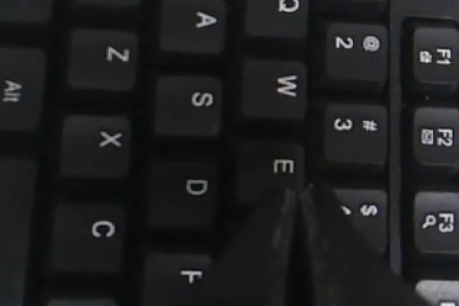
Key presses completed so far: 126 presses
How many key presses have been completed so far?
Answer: So far, 126 key presses have been completed.
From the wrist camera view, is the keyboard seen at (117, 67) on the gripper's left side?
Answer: yes
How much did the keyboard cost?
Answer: Can't tell from the photo.
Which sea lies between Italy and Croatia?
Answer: The Adriatic Sea lies between Italy and Croatia.
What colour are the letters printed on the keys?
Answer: The letters are white.
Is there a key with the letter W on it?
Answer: Yes, there is.
